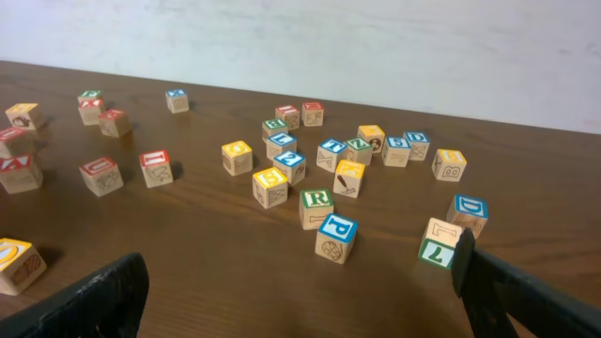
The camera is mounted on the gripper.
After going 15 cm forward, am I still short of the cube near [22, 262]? Nope
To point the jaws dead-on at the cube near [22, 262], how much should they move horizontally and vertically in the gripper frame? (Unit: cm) The gripper should go 22 cm left and 10 cm down.
